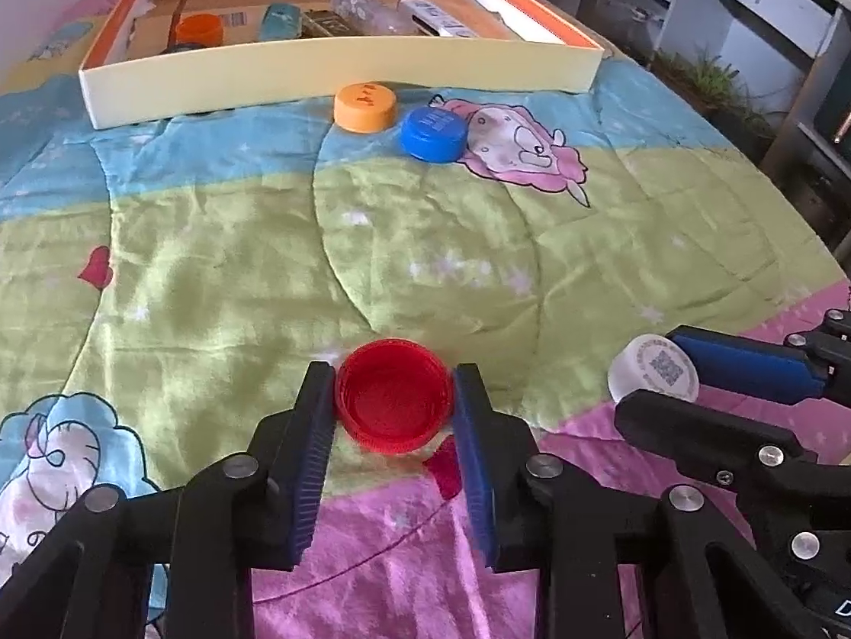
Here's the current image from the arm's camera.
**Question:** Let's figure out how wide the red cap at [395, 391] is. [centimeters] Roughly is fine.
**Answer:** 3 centimeters.

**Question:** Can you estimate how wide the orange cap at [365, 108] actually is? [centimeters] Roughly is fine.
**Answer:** 3 centimeters.

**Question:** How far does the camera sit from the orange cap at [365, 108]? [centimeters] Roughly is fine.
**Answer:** 21 centimeters.

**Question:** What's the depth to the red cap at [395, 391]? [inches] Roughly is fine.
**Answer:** 5 inches.

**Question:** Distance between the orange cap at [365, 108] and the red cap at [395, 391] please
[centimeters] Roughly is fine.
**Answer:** 14 centimeters.

